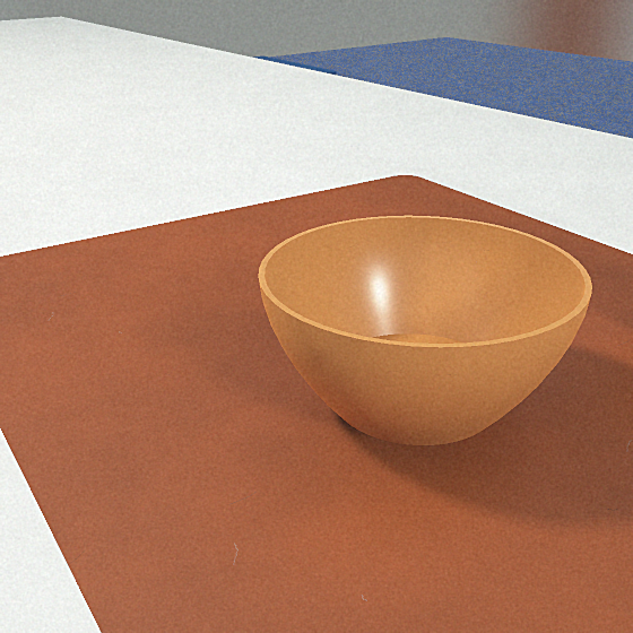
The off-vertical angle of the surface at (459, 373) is 15°.
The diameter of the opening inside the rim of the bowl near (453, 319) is 108 millimetres.
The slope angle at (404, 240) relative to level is 77°.
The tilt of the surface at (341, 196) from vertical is 90°.
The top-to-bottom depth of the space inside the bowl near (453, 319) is 44 millimetres.
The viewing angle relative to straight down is 64°.
